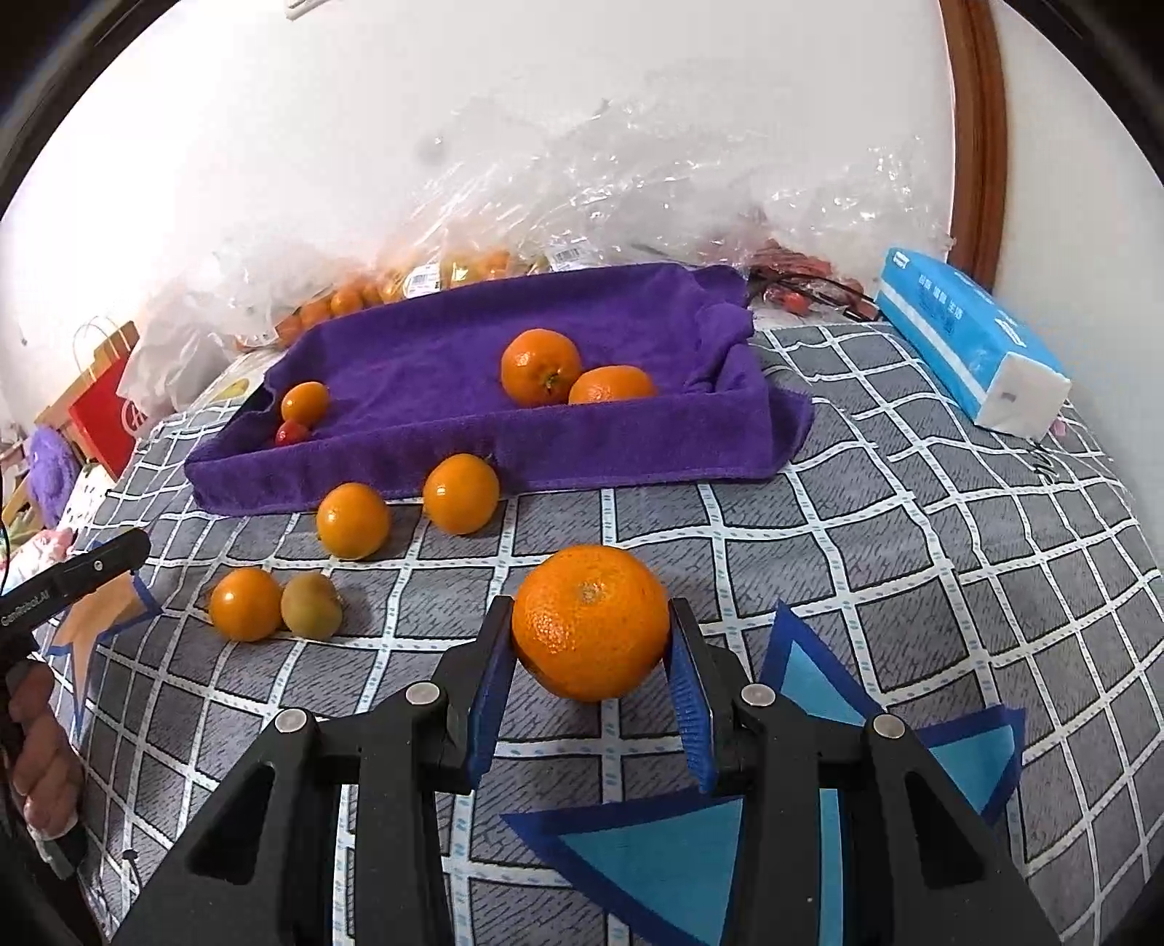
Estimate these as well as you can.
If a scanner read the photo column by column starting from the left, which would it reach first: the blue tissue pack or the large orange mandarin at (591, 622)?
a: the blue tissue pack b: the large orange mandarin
b
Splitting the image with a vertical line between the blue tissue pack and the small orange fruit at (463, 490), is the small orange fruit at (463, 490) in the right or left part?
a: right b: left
b
